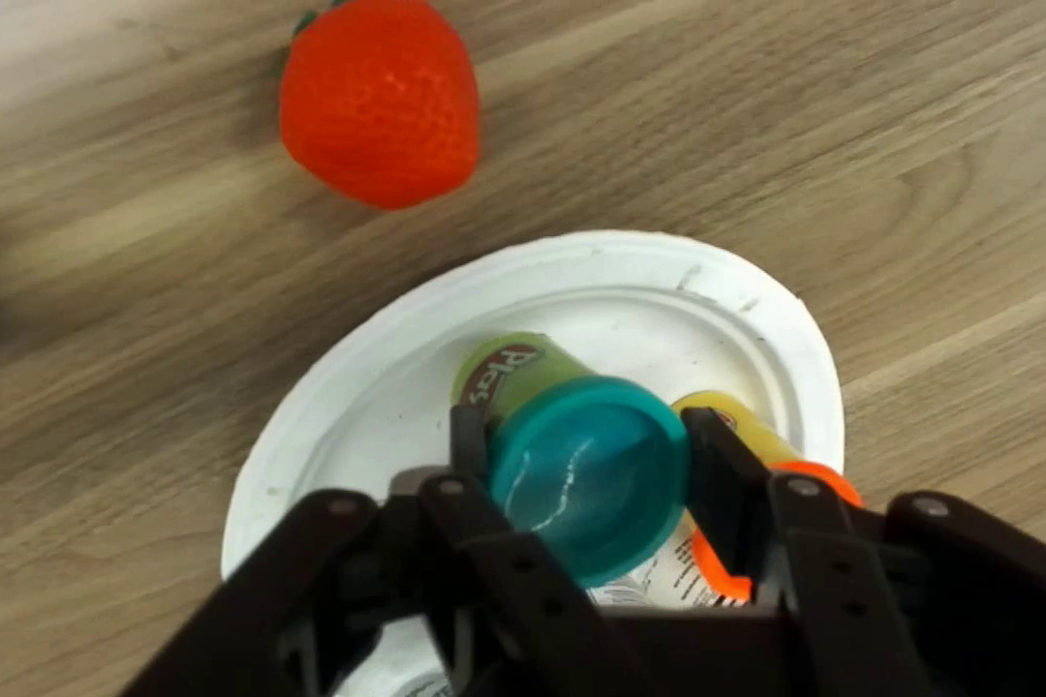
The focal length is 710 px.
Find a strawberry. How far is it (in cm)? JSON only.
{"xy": [377, 85], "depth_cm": 14.2}
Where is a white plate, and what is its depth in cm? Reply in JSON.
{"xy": [652, 303], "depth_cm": 22.0}
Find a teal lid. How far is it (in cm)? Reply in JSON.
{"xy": [588, 480], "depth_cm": 16.4}
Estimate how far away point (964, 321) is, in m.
0.28
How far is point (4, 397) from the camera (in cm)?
19.2
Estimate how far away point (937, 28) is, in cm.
21.7
